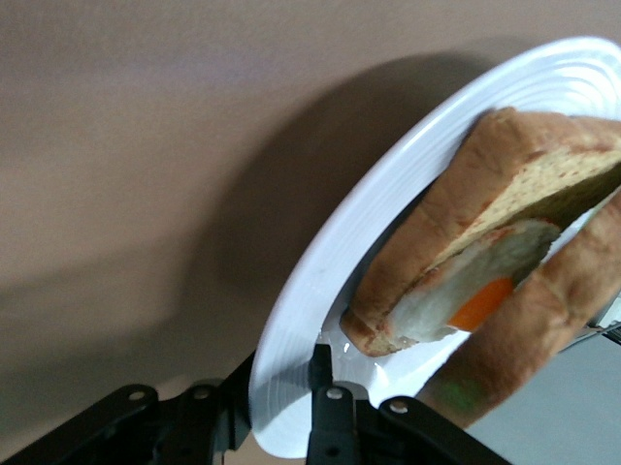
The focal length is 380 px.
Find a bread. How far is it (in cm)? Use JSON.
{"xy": [522, 165], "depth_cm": 10.7}
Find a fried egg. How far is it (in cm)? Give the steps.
Location: (456, 295)
Edges: (405, 346), (533, 219)
Span in pixels = √((533 − 405)² + (346 − 219)²) = 180 px
Physical span ≈ 7.8 cm
Depth = focal length × physical span / span in pixels = 380 × 7.8 / 180 = 16.5 cm
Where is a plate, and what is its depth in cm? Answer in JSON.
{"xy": [570, 77], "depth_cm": 12.5}
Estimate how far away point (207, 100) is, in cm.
10.2
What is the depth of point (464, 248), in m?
0.136
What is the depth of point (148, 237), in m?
0.115
